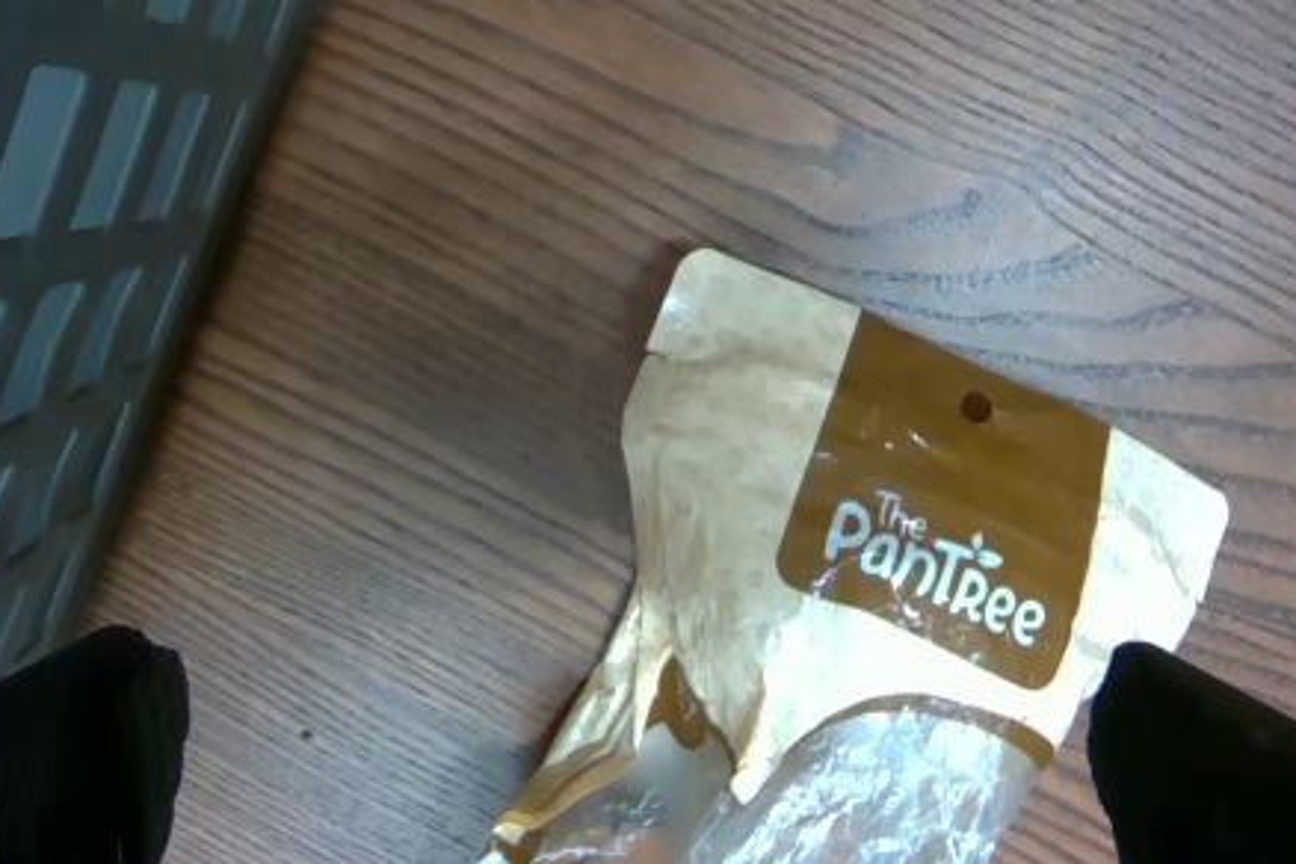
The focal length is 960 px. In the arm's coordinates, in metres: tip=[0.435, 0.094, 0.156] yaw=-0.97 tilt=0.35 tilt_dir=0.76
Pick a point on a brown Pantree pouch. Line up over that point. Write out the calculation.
Brown Pantree pouch: at (915, 537)
Where the gripper would land: (654, 430)
Offset right in the image: about 0.058 m
Offset up in the image: about -0.020 m
Image right, in the arm's axes = (cos(yaw), sin(yaw)) = (cos(-0.97), sin(-0.97)) = (0.565, -0.825)
Image up, in the arm's axes = (-sin(yaw), cos(yaw)) = (0.825, 0.565)
Move = offset right * image right + offset up * image up = 0.058 * (0.565, -0.825) + (-0.020) * (0.825, 0.565) = (0.016, -0.059) m
Goal = tip + move = (0.435, 0.094) + (0.016, -0.059) = (0.451, 0.035) m
Distance to move = sqrt(0.016^2 + (-0.059)^2) = 0.061 m
Lined up before moving (within 0.02 m)? 0.061 >= 0.02, so no
